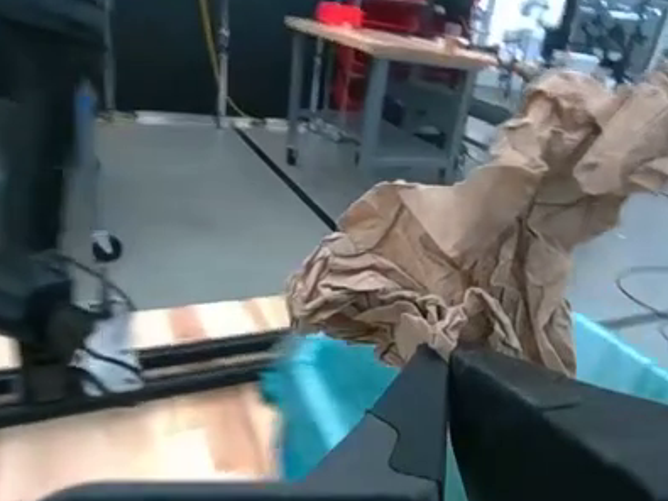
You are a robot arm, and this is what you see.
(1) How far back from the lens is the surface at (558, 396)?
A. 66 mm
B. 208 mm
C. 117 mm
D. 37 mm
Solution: A
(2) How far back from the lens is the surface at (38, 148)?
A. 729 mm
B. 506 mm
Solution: B
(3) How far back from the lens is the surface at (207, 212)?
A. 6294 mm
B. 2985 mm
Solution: B
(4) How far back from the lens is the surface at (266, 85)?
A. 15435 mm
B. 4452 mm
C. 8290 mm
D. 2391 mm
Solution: B
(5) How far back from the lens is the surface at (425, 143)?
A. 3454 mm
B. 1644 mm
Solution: A
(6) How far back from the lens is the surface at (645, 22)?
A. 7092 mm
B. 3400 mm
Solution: B
